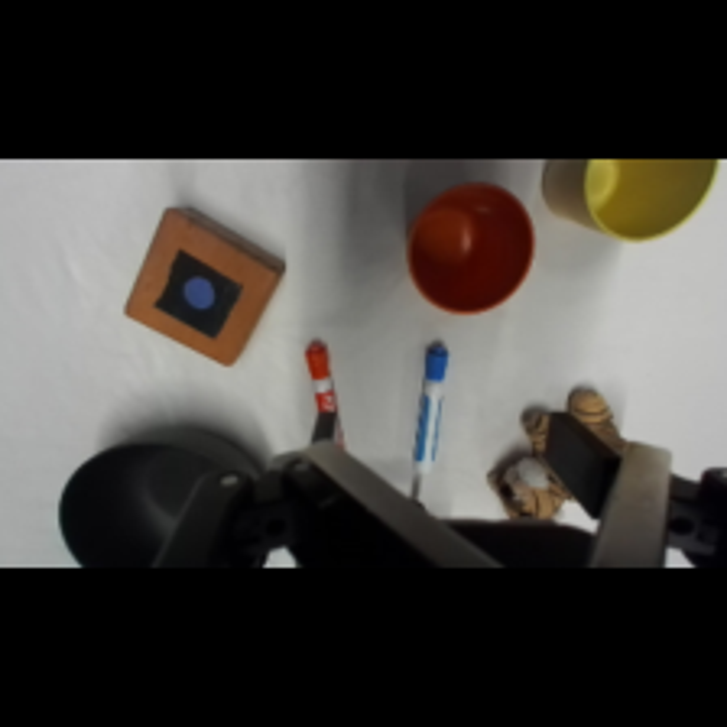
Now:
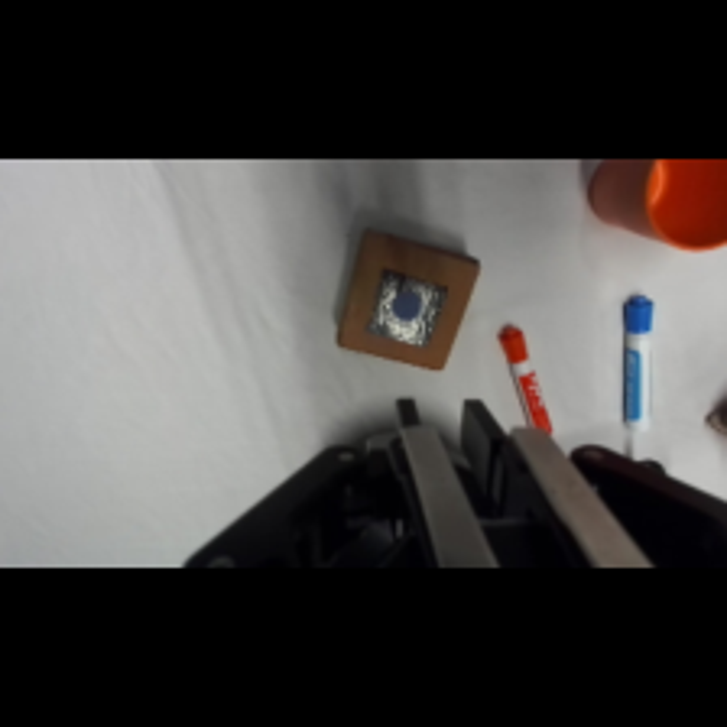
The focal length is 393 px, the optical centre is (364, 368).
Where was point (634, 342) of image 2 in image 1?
[428, 387]
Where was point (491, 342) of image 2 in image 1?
[298, 353]
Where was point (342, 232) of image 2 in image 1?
[163, 204]
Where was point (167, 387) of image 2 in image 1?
out of view
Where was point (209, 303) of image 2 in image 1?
[7, 236]
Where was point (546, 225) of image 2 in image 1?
[365, 256]
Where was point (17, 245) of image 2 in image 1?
out of view
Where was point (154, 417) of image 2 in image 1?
out of view
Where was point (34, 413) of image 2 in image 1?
out of view
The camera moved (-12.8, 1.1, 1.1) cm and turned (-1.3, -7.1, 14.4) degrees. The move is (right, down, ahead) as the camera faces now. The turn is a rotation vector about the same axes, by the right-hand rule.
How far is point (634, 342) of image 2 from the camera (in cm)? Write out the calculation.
Match in image 1: (428, 387)
Lens distortion: small
Without the rotation = (428, 387) rotated by (1.3, 7.1, -14.4) degrees = (480, 355)
Disparity in x = 480 - 634 = -154 px
Pixels from centre = 480 - 364 = 116 px
Depth = (focal length * move right - pixels from centre * move ahead) / disparity = (393 * (-12.8) - 116 * 1.1) / (-154) = (-5030.4 - 127.6) / (-154) = -5158 / (-154) = 33.5 cm
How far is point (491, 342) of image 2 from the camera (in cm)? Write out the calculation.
Match in image 1: (298, 353)
Lens distortion: small
Without the rotation = (298, 353) rotated by (1.3, 7.1, -14.4) degrees = (344, 355)
Disparity in x = 344 - 491 = -147 px
Pixels from centre = 344 - 364 = -20 px
Depth = (focal length * move right - pixels from centre * move ahead) / disparity = (393 * (-12.8) - (-20) * 1.1) / (-147) = (-5030.4 - (-22)) / (-147) = -5008.4 / (-147) = 34.1 cm
